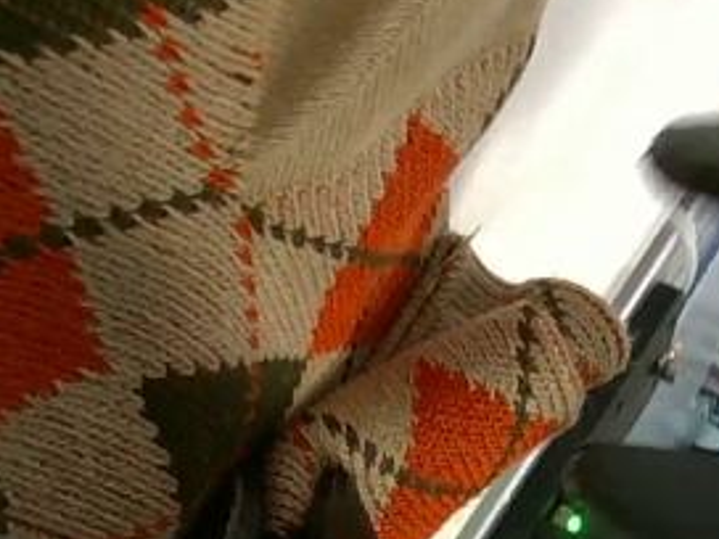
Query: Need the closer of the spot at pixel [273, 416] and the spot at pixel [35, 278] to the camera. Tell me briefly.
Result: Looks like the spot at pixel [35, 278].
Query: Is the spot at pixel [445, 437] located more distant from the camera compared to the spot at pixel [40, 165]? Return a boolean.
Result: True
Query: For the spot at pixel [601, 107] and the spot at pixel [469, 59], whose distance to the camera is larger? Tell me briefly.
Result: The spot at pixel [601, 107] is further away.
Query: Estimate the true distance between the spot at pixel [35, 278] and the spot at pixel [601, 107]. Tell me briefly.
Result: That's roughly 6.7 inches.
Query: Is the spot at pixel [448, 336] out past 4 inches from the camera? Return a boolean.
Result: True
